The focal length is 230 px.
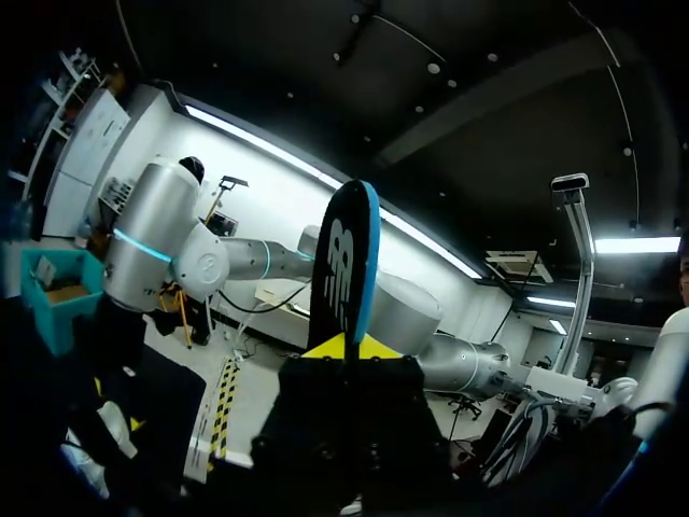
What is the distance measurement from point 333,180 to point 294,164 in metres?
0.60

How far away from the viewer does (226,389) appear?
150.2cm

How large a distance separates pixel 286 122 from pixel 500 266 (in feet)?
13.75

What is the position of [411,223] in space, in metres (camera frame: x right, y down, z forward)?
(0.939, -0.458, 3.302)

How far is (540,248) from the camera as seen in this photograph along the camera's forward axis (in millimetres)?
2426

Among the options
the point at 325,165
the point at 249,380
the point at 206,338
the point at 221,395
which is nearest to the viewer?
the point at 221,395

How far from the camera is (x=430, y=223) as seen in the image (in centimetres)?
345.2

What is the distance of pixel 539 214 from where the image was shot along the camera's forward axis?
2280 mm

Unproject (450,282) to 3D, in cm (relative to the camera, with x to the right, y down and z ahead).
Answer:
(194.8, 55.2, 404.1)

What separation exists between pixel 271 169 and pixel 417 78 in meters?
2.27

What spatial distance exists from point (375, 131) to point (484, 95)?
1.69 meters

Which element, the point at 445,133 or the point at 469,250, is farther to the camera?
the point at 469,250

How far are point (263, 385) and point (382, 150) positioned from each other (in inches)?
119.82

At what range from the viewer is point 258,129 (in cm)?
260.0

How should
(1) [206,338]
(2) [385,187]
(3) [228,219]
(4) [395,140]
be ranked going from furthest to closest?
(2) [385,187], (3) [228,219], (4) [395,140], (1) [206,338]

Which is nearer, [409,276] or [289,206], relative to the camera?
[289,206]

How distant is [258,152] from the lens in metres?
2.90

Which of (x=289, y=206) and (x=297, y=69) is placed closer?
(x=297, y=69)

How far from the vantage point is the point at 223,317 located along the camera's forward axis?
2.81m

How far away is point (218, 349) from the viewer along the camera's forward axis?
206.6 centimetres

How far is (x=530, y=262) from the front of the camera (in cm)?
266.1

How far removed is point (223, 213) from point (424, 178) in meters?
2.93

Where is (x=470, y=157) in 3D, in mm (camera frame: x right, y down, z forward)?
(1462, -1154, 2268)
